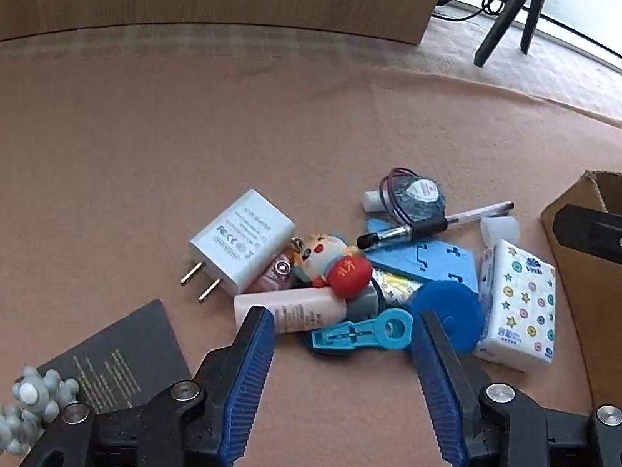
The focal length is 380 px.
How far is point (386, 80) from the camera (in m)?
0.32
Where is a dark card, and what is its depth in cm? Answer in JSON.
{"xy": [134, 357], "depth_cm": 16.1}
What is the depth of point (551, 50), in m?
0.53
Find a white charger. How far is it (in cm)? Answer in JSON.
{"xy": [235, 247], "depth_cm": 18.5}
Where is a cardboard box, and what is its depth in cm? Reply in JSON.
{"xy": [620, 309], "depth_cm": 21.1}
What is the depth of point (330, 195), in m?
0.25
